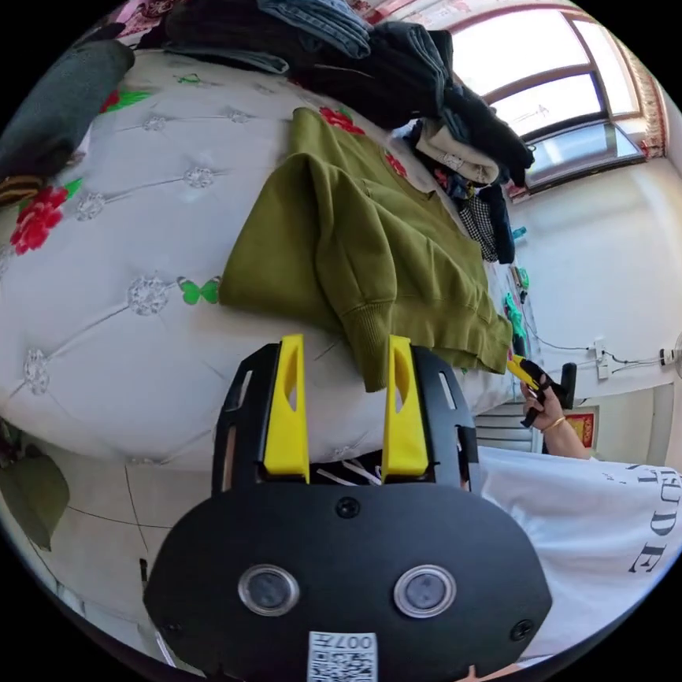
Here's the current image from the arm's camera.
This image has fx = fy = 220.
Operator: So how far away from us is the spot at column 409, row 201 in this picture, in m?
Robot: It's about 0.42 meters away.
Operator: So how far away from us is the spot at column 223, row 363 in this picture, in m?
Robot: It's about 0.19 meters away.
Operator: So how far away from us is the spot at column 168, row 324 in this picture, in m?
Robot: It's about 0.16 meters away.
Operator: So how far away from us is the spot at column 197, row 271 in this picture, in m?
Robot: It's about 0.19 meters away.
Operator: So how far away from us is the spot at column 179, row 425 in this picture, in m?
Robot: It's about 0.16 meters away.
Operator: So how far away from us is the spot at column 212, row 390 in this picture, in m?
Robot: It's about 0.18 meters away.
